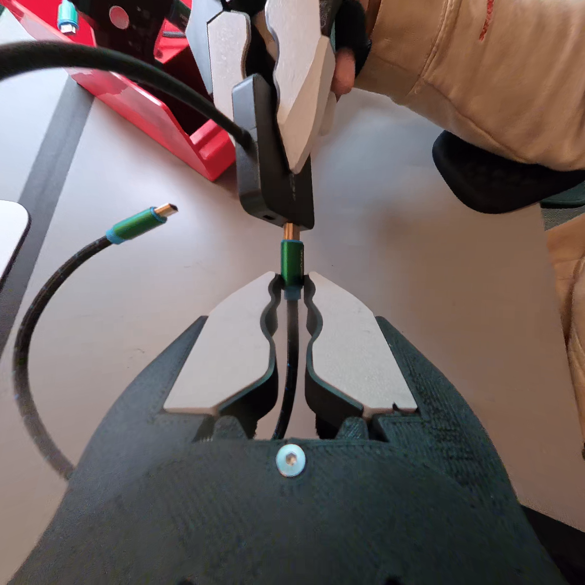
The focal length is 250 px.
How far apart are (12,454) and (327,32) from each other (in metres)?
0.39

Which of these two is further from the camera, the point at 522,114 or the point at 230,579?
the point at 522,114

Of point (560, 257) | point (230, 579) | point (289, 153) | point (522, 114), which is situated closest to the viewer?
point (230, 579)

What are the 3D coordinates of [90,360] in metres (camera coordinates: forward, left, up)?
(0.244, 0.200, -0.068)

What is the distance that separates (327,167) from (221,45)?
0.19 meters

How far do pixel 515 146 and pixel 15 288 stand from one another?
1.776 ft

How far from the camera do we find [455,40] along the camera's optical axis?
0.625 feet

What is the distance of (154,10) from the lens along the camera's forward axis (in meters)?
0.21

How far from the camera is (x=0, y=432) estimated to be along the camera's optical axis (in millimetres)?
227

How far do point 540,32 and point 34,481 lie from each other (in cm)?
56.3

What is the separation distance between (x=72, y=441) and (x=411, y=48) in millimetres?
442

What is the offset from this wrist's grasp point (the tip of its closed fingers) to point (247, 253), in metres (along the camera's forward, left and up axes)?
(0.128, 0.049, 0.034)

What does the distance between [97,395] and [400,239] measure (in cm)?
34.8

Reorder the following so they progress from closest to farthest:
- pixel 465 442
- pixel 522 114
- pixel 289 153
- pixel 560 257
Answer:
pixel 465 442 < pixel 289 153 < pixel 522 114 < pixel 560 257

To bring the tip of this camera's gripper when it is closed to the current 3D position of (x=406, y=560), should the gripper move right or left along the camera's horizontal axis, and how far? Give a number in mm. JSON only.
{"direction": "right", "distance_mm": 18}

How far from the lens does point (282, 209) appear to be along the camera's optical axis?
12.0 centimetres

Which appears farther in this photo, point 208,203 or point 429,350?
point 208,203

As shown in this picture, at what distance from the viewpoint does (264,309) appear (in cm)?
9.8

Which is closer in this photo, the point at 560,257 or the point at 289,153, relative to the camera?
the point at 289,153

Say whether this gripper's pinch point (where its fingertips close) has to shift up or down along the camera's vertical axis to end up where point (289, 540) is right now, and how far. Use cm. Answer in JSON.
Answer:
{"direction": "down", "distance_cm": 5.0}

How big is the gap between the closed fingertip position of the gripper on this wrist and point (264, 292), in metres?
0.04

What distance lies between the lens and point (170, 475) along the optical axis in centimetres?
4.7

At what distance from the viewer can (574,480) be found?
8.43 inches

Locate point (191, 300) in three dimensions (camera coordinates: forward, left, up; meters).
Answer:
(0.259, 0.107, -0.009)

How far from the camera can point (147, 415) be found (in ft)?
0.20

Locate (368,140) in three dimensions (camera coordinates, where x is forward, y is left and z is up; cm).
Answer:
(30.9, -9.6, 19.2)

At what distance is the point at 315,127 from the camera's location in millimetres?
121
